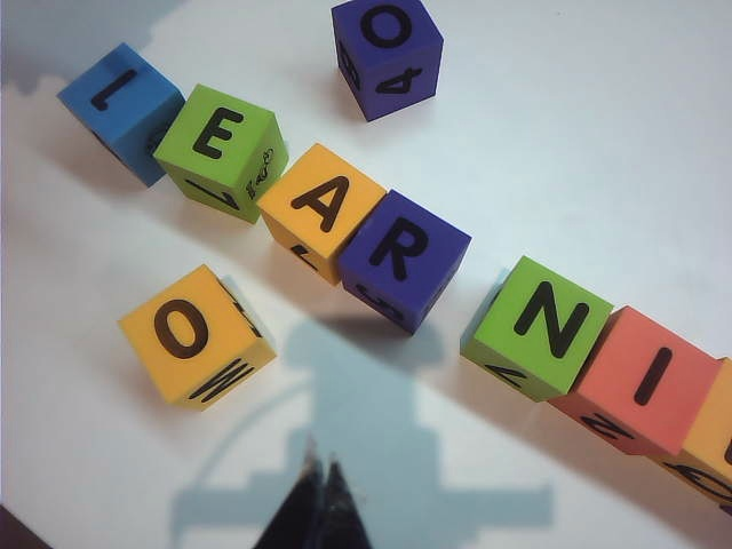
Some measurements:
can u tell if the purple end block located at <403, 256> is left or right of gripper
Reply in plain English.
The answer is right.
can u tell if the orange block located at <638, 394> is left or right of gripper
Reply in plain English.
The answer is right.
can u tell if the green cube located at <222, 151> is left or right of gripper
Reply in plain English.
The answer is left.
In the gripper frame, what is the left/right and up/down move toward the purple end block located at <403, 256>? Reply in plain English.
The gripper should go 2.1 cm to the right and 5.0 cm down.
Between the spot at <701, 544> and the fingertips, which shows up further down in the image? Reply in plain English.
The spot at <701, 544> is further down in the image.
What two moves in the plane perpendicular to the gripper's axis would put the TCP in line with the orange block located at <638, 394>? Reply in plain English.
The sideways and vertical offset from the gripper's axis to the orange block located at <638, 394> is 13.0 cm to the right and 9.4 cm down.
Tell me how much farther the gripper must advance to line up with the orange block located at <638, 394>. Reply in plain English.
Looks like 11.8 cm.
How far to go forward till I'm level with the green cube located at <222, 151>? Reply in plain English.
21.5 cm from the fingertips.
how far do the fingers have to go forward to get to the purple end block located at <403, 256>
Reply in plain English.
16.9 cm more.
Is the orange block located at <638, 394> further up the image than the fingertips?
Yes.
